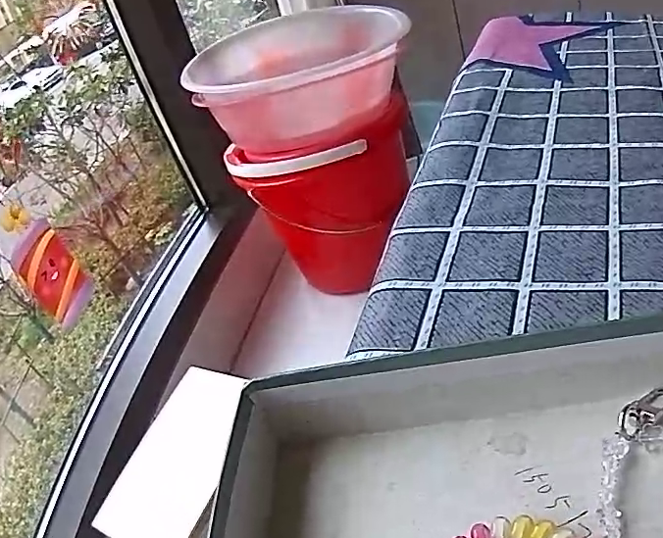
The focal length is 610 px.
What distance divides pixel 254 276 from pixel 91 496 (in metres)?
0.589

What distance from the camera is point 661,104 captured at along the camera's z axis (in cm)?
35.3

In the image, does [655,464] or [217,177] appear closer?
[655,464]

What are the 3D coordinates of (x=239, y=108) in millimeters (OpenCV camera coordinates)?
(-155, -257, 943)

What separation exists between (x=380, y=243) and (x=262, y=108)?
1.121 feet

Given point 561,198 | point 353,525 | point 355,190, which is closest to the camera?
point 353,525

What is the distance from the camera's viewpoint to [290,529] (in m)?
0.196

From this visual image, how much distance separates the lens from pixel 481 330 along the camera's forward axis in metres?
0.245

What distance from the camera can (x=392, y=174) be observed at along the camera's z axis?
3.492ft

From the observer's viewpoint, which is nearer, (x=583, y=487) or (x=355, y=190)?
(x=583, y=487)

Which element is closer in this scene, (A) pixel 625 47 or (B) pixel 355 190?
(A) pixel 625 47

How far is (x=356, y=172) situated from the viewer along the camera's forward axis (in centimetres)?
100.5

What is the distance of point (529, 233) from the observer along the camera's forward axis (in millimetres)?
284

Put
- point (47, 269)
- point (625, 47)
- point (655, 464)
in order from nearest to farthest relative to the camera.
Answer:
1. point (655, 464)
2. point (625, 47)
3. point (47, 269)

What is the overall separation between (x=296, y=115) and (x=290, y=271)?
447mm

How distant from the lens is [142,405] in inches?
35.88

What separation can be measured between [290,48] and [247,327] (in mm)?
557

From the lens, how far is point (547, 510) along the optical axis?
0.557 ft

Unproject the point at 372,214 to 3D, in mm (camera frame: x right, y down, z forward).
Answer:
(69, -96, 1065)

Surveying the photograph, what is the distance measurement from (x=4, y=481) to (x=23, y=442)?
64 millimetres

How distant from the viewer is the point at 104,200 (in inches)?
38.85

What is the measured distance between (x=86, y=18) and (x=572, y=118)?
0.897 meters

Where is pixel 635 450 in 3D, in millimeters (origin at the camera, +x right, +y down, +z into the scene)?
(99, 59, 174)
